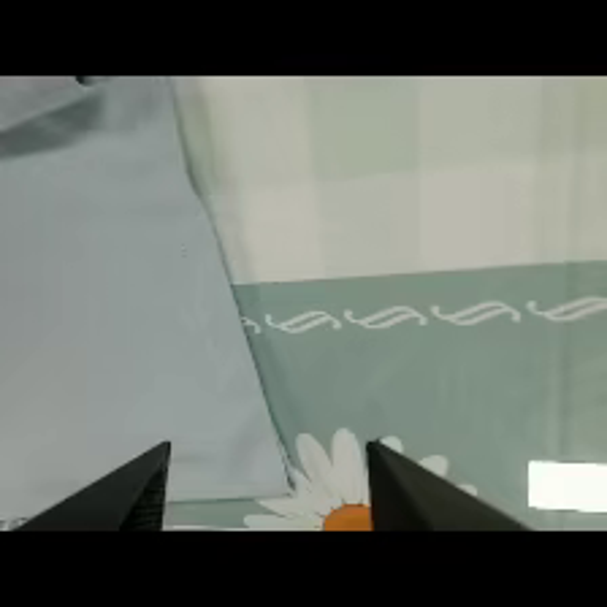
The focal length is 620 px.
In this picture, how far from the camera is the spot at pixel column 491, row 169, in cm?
23.3 cm
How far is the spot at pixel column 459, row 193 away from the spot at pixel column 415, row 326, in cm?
5.8 cm
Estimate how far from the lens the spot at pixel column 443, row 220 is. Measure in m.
0.245 m
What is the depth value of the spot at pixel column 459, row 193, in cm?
23.9 cm
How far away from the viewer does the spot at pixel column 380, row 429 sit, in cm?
28.8 cm
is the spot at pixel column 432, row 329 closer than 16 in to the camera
Yep
